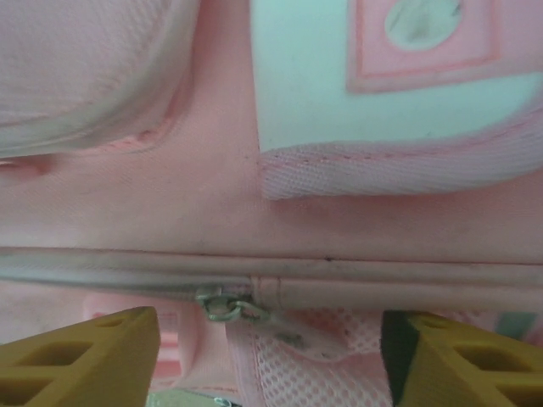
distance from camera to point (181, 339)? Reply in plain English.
Looking through the camera, point (181, 339) is about 114 mm away.
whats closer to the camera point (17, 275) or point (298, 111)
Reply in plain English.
In the comparison between point (17, 275) and point (298, 111), the closer to the camera is point (298, 111).
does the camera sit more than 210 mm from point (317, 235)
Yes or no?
No.
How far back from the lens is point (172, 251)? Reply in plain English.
Point (172, 251) appears at a camera distance of 118 mm.
